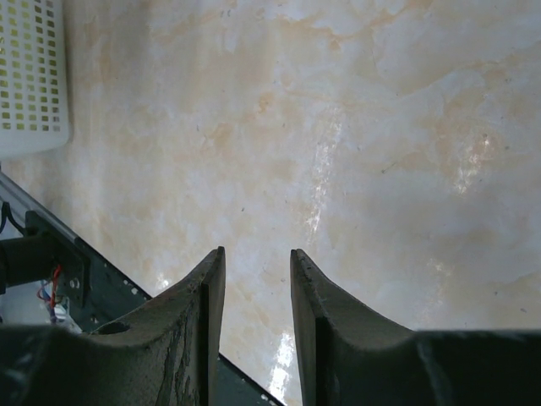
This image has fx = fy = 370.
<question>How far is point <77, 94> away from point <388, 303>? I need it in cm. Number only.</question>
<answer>41</answer>
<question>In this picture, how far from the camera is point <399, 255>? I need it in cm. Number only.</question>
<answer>20</answer>
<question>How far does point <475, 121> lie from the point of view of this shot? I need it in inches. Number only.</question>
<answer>7</answer>
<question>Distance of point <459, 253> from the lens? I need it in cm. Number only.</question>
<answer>18</answer>
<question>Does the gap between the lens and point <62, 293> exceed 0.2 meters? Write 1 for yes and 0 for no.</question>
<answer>1</answer>
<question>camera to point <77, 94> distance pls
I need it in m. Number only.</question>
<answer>0.42</answer>
